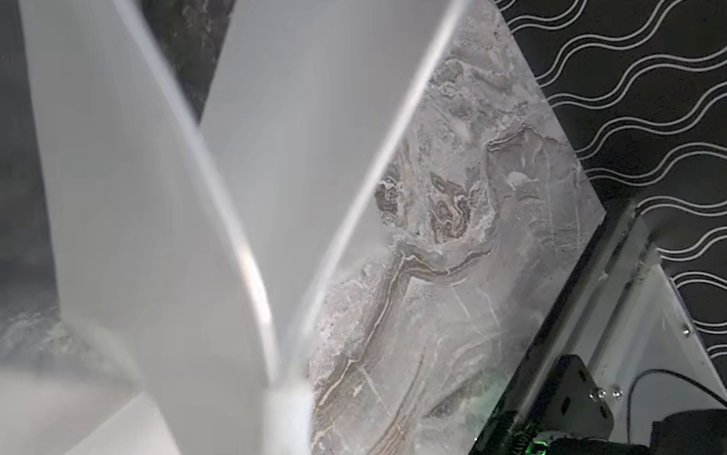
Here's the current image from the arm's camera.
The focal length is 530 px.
[request] Looking at this photo, what's the depth of point (519, 418)?
[reply] Point (519, 418) sits about 16.7 in away.
[request] Would point (465, 83) be farther from the viewpoint than point (436, 305)? Answer yes or no.
[reply] yes
[request] How long would a straight line from point (620, 280) to point (436, 305) be?
[reply] They're about 9.8 in apart.
